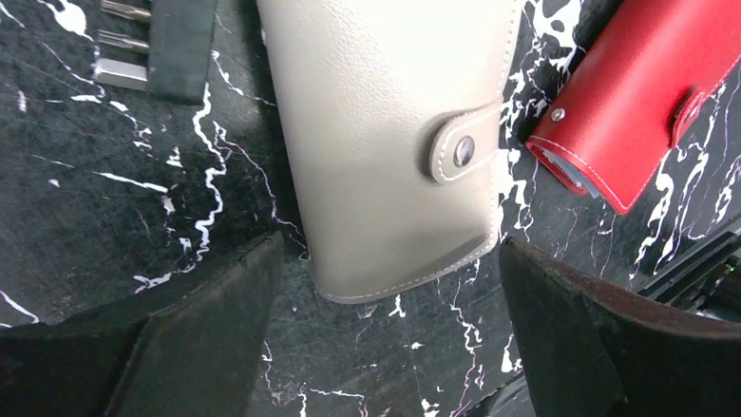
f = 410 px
- Camera-to-card holder located at [389, 123] range?
- 4 inches
